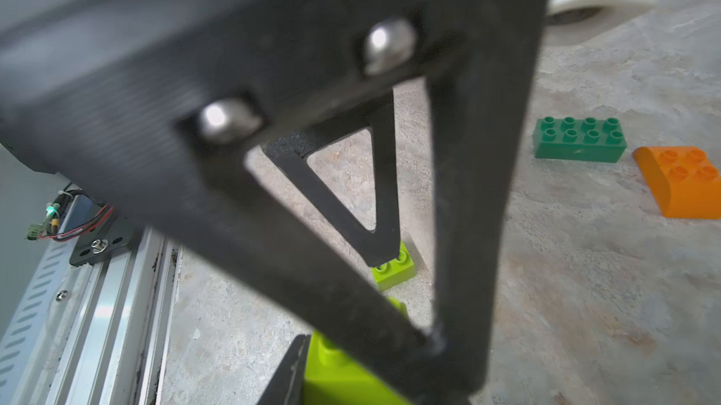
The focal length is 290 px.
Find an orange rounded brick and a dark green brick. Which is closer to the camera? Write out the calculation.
Orange rounded brick: at (680, 181), depth: about 21.0 cm
Dark green brick: at (579, 140), depth: about 25.5 cm
Comparison: 21.0 < 25.5
Answer: orange rounded brick
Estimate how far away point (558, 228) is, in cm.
22.9
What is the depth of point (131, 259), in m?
0.301
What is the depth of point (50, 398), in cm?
22.8
